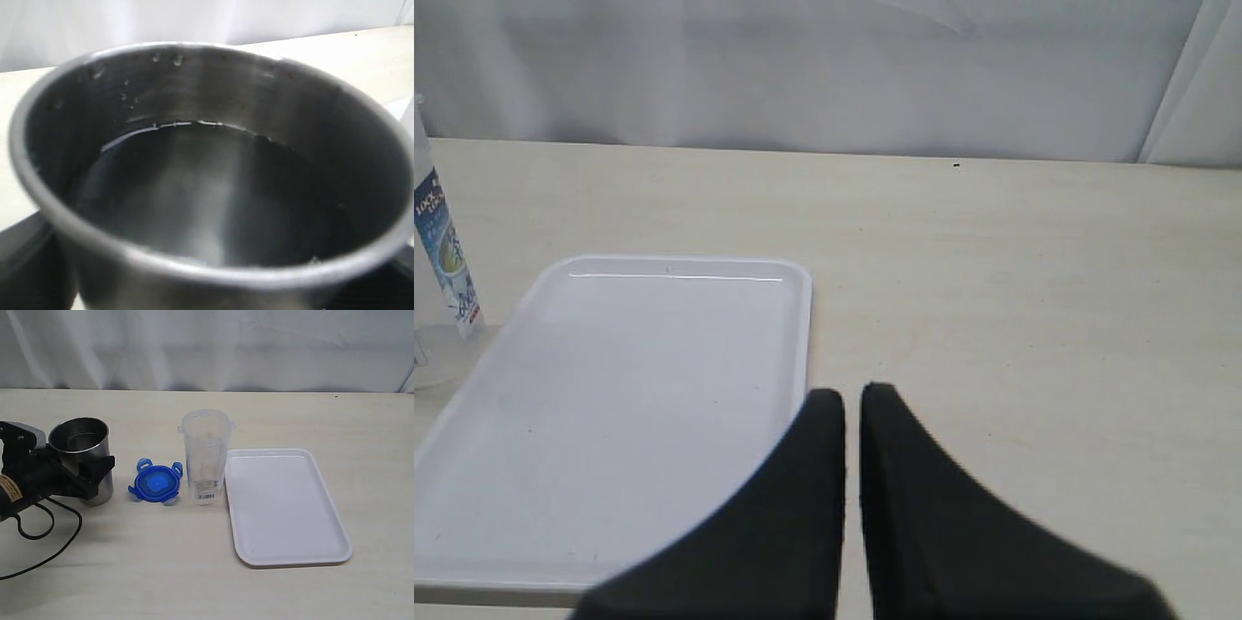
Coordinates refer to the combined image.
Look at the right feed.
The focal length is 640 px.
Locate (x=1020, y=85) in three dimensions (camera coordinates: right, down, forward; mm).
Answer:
(195, -200, 644)

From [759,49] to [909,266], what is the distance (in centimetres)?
29.3

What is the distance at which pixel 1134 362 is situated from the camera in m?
0.420

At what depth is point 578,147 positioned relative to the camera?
0.703 m

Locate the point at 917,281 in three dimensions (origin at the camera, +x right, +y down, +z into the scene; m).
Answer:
(0.071, -0.002, 0.495)

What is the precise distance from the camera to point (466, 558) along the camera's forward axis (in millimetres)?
299

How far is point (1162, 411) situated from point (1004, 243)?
0.200m

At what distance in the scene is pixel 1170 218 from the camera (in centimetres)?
58.3

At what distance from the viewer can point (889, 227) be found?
565 millimetres

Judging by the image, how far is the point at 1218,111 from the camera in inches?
24.90

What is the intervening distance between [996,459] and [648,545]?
18.6cm

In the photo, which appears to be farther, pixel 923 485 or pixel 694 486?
pixel 694 486

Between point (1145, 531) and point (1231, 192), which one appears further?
point (1231, 192)

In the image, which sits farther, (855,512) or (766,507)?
(855,512)

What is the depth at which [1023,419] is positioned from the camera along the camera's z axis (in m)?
0.377

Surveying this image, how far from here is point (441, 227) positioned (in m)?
0.372

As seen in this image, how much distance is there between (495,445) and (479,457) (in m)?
0.010
